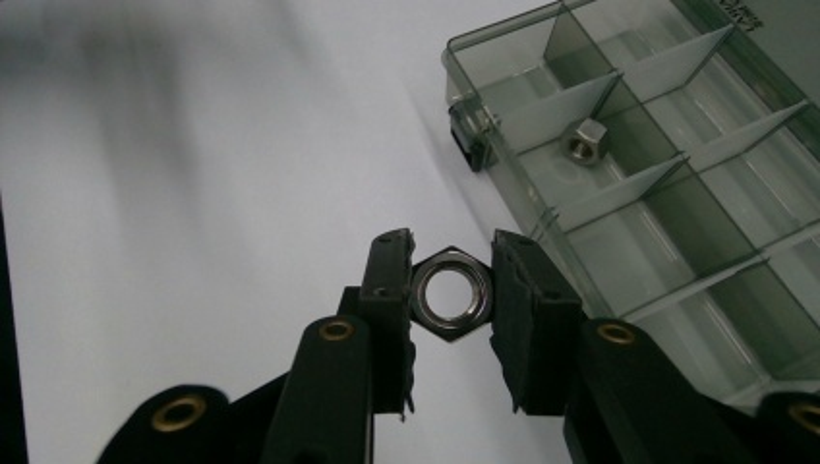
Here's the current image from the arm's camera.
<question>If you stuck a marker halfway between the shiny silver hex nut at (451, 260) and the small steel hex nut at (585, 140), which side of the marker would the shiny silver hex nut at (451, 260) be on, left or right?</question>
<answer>left</answer>
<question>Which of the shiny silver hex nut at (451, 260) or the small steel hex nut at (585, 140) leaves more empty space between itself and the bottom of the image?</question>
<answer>the small steel hex nut</answer>
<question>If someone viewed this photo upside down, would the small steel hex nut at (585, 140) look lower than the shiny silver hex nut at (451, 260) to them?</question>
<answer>yes</answer>
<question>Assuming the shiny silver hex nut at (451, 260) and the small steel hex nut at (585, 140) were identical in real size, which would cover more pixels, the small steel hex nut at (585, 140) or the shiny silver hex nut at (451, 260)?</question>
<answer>the shiny silver hex nut</answer>
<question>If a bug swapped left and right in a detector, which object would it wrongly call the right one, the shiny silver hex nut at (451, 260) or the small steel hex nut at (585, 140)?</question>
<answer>the shiny silver hex nut</answer>
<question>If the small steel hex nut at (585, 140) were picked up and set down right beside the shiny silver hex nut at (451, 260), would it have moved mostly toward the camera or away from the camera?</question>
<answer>toward the camera</answer>
